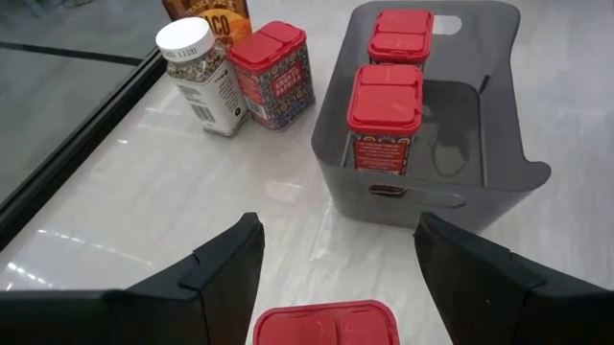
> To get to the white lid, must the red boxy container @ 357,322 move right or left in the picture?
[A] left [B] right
[A]
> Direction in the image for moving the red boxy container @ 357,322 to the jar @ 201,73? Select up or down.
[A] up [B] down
[A]
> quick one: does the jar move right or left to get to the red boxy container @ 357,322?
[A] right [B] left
[A]
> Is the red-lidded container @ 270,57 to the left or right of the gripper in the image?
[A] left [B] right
[A]
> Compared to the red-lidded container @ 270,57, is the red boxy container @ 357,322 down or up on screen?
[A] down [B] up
[A]
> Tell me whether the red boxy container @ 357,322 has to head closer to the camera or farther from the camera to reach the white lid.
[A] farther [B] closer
[A]
